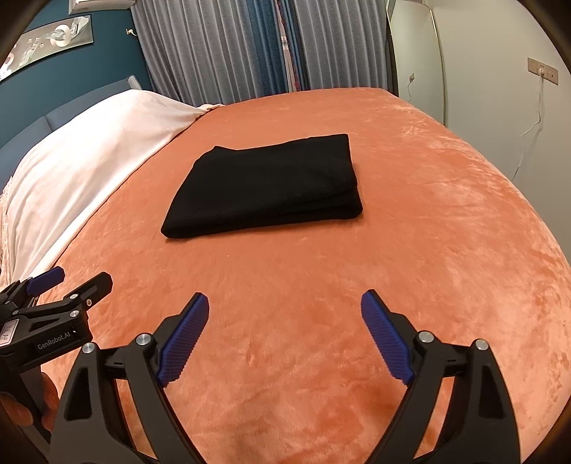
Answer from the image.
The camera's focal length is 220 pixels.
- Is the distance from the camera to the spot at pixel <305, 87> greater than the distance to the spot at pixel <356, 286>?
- yes
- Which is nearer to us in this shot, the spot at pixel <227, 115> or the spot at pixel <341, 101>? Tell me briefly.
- Going with the spot at pixel <341, 101>.
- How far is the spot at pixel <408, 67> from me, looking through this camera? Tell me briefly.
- About 59.2 inches.
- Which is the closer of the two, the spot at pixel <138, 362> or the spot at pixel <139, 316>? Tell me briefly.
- Looks like the spot at pixel <138, 362>.
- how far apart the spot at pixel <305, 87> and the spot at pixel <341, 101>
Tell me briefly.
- ~36.6 inches
